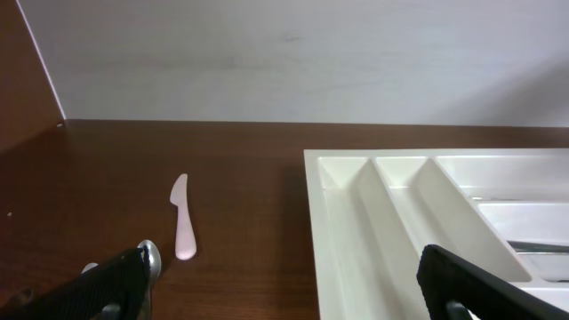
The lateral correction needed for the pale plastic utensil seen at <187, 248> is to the left.
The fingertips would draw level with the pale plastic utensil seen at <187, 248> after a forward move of 0.164 m.
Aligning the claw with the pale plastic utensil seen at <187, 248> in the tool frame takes 0.105 m to the left and 0.147 m down.
